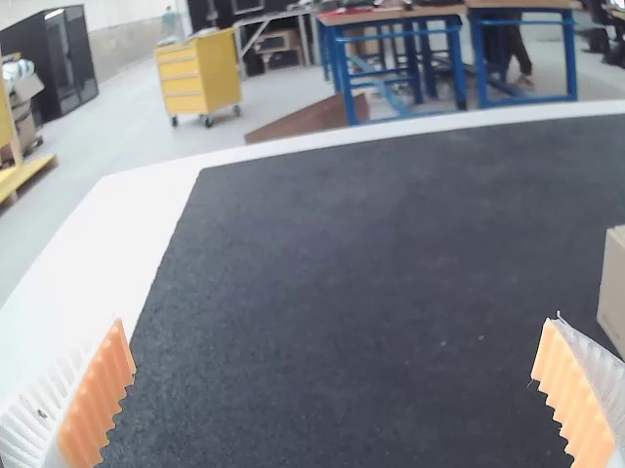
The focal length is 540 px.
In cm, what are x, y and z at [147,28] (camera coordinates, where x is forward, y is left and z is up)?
(841.6, 339.3, 386.3)

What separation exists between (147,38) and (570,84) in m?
7.595

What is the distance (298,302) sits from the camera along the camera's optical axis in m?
0.512

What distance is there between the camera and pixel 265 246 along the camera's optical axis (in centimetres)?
63.3

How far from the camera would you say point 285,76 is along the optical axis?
6.419 m

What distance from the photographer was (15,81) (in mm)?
4692

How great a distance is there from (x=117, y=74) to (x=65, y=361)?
935.3 cm

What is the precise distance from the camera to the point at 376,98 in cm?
424.2

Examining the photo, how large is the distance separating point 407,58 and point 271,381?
4.246 meters

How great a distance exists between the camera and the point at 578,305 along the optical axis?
437 millimetres

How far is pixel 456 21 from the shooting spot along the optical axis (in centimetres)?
282.8

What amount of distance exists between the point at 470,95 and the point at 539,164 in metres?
3.396

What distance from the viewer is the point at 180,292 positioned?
561mm

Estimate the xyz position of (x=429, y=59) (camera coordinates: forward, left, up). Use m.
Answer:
(4.218, -0.770, 1.534)

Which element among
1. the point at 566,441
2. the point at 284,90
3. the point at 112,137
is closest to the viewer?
the point at 566,441

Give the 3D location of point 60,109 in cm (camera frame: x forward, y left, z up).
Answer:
(655.4, 397.6, 192.6)

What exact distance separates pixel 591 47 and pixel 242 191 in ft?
24.309

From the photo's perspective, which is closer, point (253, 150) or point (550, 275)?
point (550, 275)

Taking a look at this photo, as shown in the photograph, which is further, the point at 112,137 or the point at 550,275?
the point at 112,137

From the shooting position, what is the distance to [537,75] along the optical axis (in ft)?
15.611

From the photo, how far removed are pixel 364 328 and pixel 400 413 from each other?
11.2 cm

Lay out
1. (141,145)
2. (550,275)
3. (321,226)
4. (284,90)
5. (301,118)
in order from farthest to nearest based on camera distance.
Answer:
(284,90), (141,145), (301,118), (321,226), (550,275)

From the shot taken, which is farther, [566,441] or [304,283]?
[304,283]
